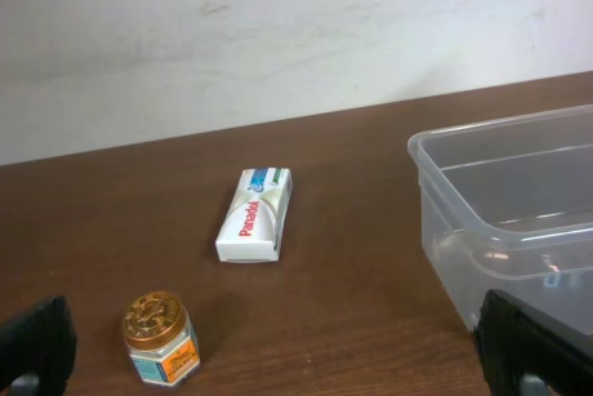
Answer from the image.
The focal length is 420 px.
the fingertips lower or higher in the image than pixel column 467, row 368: Higher.
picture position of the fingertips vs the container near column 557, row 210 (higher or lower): Lower.
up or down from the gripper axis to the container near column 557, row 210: Down.
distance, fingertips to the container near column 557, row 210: 35 centimeters.
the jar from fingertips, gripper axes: Left by 7 centimeters, down by 13 centimeters and forward by 11 centimeters.
